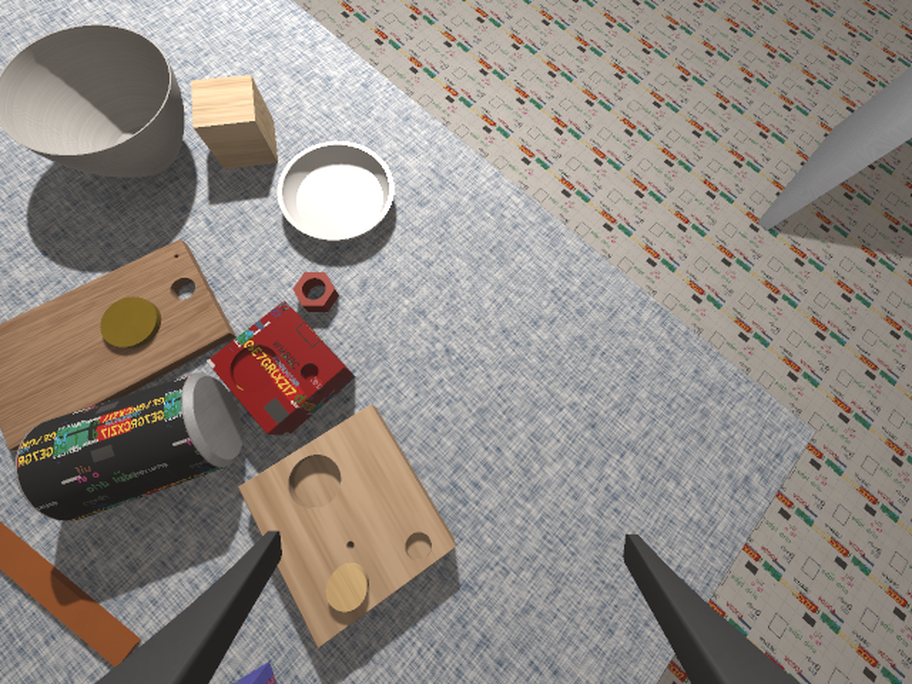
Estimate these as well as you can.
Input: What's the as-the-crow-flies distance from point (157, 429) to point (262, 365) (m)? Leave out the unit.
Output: 0.077
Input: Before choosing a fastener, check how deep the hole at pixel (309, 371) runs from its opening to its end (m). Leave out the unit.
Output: 0.008
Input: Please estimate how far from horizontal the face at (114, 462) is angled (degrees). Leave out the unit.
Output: 23
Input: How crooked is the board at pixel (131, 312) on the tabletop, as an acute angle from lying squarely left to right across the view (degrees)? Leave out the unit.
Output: 33
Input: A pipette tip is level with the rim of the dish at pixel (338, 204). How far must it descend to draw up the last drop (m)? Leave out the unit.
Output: 0.015
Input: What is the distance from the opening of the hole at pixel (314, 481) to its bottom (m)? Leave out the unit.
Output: 0.013
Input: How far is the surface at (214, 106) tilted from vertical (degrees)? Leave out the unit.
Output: 90
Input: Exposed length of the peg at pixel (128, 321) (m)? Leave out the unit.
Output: 0.006
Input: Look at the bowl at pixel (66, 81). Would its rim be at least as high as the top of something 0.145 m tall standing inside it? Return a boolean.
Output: false
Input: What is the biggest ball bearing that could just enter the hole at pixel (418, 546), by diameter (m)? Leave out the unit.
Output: 0.019
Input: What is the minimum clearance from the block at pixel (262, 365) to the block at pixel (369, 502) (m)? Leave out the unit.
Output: 0.020
